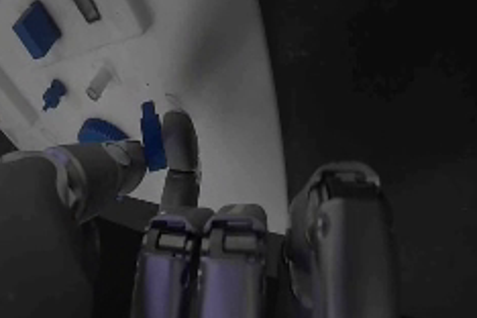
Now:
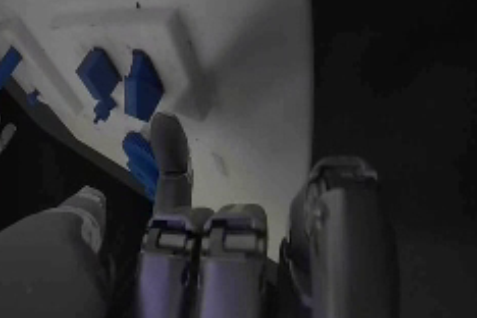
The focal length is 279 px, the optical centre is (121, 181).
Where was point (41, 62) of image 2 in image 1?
out of view
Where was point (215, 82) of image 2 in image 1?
out of view
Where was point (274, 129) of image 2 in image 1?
[216, 7]
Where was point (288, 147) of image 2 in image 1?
[237, 24]
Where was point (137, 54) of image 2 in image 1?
out of view
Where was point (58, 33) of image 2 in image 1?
out of view
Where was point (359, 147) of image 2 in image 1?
out of view
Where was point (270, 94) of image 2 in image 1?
out of view
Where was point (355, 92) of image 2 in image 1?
out of view
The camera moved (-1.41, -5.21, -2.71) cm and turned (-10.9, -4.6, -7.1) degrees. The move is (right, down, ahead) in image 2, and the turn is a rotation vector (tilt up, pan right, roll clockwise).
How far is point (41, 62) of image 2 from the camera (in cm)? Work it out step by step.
In image 1: out of view, so can't triangulate
Depth ~ 25.8 cm
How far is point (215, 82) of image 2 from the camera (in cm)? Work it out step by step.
In image 1: out of view, so can't triangulate
Depth ~ 12.4 cm
